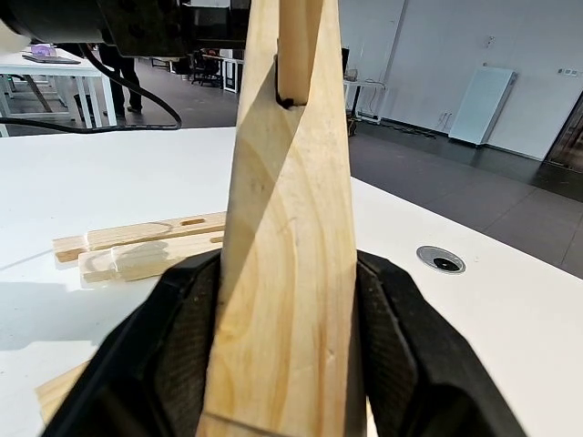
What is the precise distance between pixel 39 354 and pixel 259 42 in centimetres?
23.4

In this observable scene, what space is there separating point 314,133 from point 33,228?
1.161ft

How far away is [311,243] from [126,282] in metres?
0.233

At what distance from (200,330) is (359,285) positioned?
4.5 cm

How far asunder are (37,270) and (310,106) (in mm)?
290

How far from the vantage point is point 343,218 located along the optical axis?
85 mm

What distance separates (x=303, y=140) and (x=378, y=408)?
79mm

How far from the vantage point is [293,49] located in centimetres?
8.2

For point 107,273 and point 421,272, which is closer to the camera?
point 107,273

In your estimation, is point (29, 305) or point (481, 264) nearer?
point (29, 305)

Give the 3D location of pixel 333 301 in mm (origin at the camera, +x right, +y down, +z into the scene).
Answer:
(12, 18, 76)

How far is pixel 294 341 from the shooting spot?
0.072 metres

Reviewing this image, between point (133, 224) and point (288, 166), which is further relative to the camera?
point (133, 224)

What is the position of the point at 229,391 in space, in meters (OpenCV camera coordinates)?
(-0.015, 0.039, 0.069)

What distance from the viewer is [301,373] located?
70mm

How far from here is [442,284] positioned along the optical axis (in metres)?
0.308

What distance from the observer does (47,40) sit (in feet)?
0.519

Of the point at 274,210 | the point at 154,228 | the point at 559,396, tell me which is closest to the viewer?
the point at 274,210

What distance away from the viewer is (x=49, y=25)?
0.149 meters

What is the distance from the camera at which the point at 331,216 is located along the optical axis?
8.5cm

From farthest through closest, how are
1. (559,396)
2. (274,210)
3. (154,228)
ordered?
(154,228)
(559,396)
(274,210)

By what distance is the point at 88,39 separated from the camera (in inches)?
6.23

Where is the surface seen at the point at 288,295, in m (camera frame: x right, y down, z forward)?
(-0.001, 0.017, 0.076)
